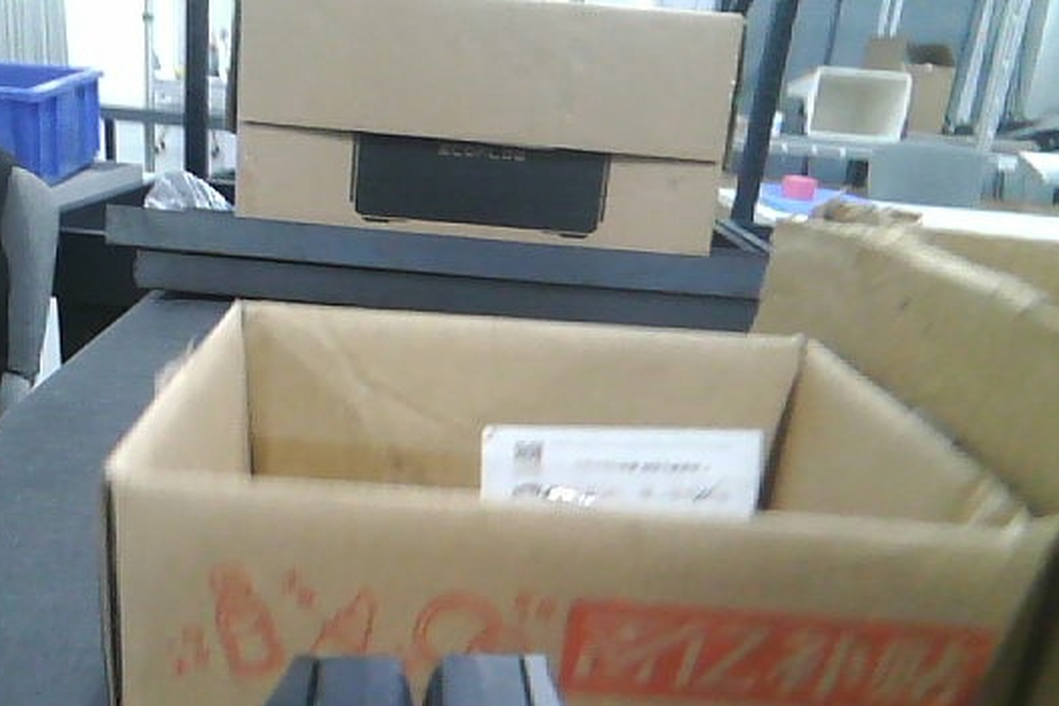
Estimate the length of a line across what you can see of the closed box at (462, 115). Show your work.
Actual size ≈ 45.6 cm
Edges: (238, 99), (725, 135)
Apparent size = √((725 − 238)² + (135 − 99)²) = 488 px
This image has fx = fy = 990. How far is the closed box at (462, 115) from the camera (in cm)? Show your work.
Depth = focal length × actual size / apparent size = 990 × 45.6 / 488 = 92.5 cm
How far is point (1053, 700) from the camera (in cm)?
21.0
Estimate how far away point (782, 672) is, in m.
0.213
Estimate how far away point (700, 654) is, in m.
0.212
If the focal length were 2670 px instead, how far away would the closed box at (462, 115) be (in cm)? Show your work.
Depth = focal length × actual size / apparent size = 2670 × 45.6 / 488 = 249.5 cm
